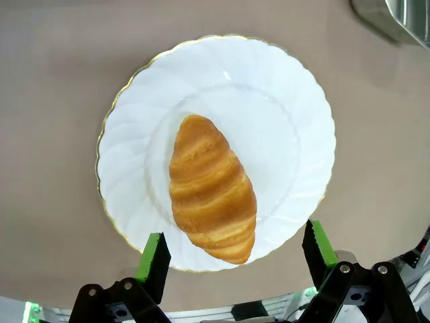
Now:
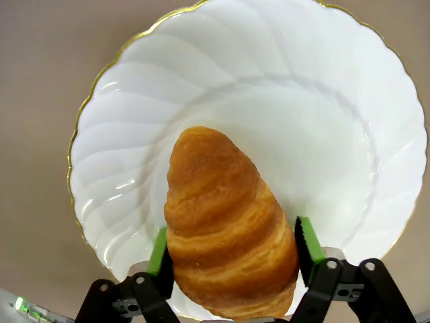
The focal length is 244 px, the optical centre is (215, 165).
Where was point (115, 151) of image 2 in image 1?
[129, 142]
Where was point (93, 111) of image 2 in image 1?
[114, 117]
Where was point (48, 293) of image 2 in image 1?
[62, 289]
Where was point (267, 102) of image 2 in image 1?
[217, 102]
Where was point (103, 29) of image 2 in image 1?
[113, 65]
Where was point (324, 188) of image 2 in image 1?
[263, 151]
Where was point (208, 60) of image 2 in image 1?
[182, 81]
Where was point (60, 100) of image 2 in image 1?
[83, 114]
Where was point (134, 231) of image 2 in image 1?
[141, 201]
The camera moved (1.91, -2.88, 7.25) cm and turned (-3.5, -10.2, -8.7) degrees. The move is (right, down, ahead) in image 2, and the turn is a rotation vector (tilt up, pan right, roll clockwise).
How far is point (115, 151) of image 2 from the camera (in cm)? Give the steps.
In image 1: (129, 142)
Lens distortion: too large to triangulate
Depth ≈ 11.2 cm
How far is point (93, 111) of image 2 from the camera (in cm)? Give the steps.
In image 1: (114, 117)
Lens distortion: too large to triangulate
Depth ≈ 10.1 cm
